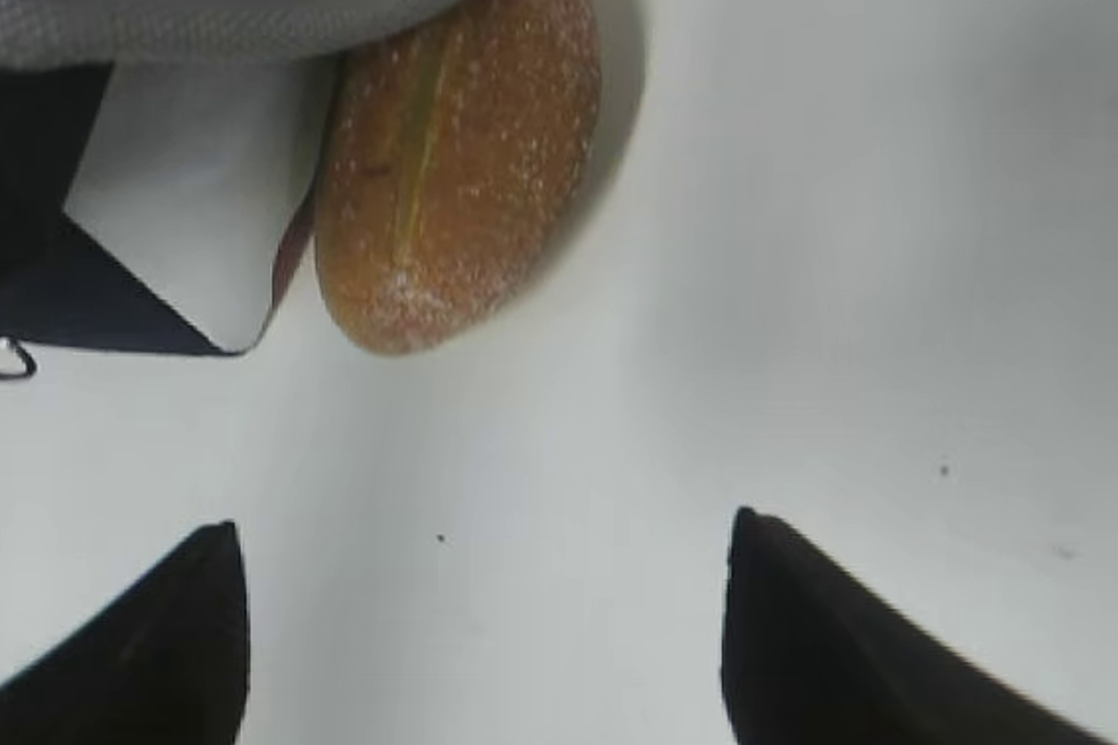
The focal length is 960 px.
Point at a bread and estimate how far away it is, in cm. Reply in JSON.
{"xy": [462, 123], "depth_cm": 23.0}
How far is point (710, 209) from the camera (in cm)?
25.6
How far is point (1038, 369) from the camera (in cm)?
22.2
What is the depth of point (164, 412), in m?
0.341
